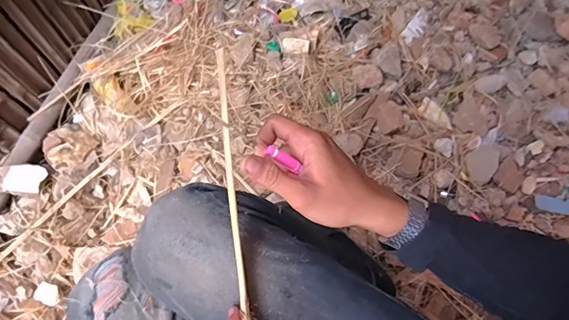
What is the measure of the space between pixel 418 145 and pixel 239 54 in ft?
1.61

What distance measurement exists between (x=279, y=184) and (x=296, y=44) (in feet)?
2.48

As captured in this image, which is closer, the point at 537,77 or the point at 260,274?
the point at 260,274

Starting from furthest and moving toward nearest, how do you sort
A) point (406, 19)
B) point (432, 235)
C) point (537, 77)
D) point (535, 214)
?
point (406, 19) → point (537, 77) → point (535, 214) → point (432, 235)

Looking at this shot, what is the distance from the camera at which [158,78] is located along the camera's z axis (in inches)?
39.45

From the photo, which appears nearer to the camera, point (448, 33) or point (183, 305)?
point (183, 305)

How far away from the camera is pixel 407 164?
0.90 meters

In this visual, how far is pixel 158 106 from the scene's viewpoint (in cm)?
101.4

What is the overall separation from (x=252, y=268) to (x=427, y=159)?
2.153 ft

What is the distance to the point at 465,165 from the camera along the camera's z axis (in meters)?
0.89

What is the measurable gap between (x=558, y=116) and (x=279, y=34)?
688 millimetres

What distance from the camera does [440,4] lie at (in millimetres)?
1074

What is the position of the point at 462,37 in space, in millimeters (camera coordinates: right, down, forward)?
(455, -313, 1011)

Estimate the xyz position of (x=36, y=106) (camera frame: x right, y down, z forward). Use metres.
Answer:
(-0.610, -0.131, 0.970)

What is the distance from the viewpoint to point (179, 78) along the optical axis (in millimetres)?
1011

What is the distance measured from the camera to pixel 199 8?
1.06m

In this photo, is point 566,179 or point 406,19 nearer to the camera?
point 566,179

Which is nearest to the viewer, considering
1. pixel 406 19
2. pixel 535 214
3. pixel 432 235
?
pixel 432 235

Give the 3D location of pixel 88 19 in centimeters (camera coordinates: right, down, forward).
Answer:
(-55.1, -39.5, 110.9)

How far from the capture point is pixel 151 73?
3.268 ft

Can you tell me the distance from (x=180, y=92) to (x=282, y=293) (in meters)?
0.76

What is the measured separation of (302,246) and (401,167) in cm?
53.7

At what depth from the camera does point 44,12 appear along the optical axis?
957mm
